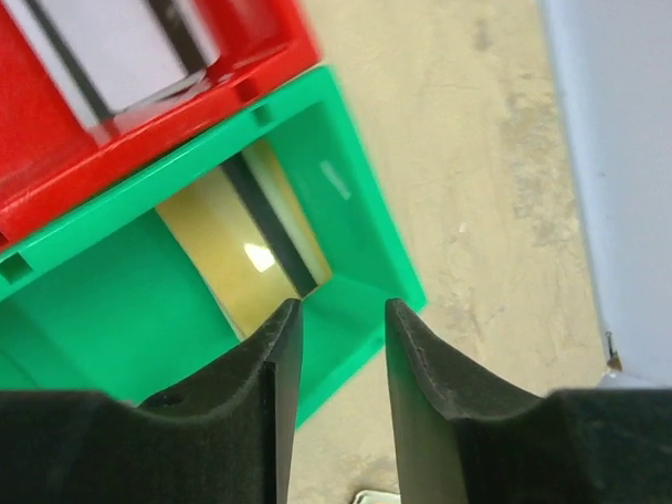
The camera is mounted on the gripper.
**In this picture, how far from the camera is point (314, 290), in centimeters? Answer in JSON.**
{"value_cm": 26.3}

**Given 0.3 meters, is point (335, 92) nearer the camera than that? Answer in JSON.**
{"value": true}

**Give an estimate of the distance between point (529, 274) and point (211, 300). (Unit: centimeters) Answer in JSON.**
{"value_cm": 28.6}

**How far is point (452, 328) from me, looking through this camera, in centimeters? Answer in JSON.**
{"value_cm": 36.6}

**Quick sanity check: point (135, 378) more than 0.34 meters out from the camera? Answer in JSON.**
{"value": false}

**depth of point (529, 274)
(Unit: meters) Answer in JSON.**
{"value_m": 0.413}

